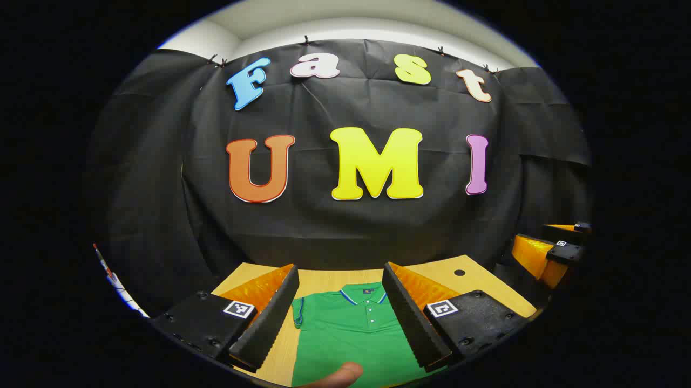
Give me the range from the camera to point (225, 284). 447 mm
Give me the range from the camera to the table near (324, 279). 579 mm
Give me the range from the camera to point (444, 178). 606 mm
Give me the range from the camera to point (275, 182). 614 mm
Give me the range from the camera to point (289, 159). 615 mm
Give me the range from the camera to point (402, 315). 80 mm
What distance separates point (310, 96) from the camera? 606 mm
How far away does point (425, 314) sit from the point where this was shot? 63 mm
